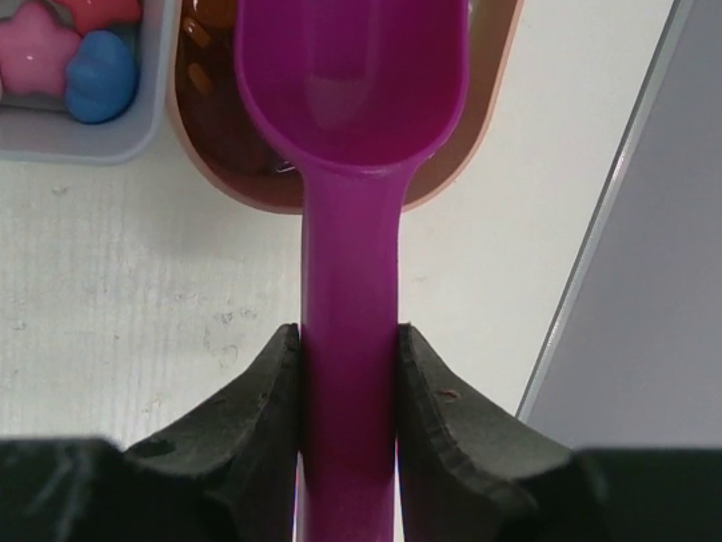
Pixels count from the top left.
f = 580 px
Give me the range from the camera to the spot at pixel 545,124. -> 254 millimeters
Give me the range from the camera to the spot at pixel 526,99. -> 243 millimeters
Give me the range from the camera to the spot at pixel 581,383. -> 379 millimeters
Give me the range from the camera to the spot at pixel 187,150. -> 144 millimeters
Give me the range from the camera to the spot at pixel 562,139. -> 263 millimeters
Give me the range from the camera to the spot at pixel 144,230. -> 194 millimeters
